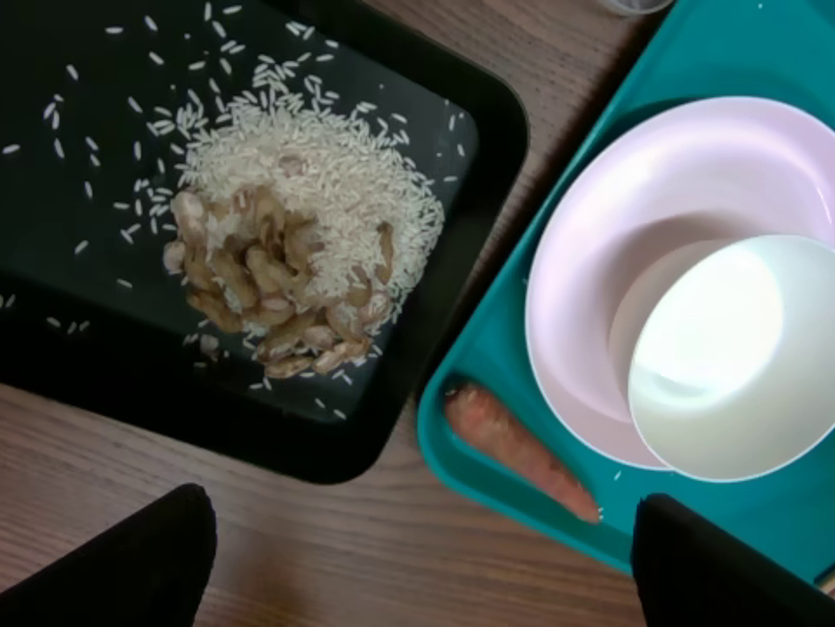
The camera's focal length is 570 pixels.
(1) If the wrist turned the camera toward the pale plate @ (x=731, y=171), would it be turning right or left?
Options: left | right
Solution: right
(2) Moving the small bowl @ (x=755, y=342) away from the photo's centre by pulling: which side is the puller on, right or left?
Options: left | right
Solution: right
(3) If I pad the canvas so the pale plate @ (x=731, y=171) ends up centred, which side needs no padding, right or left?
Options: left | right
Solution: left
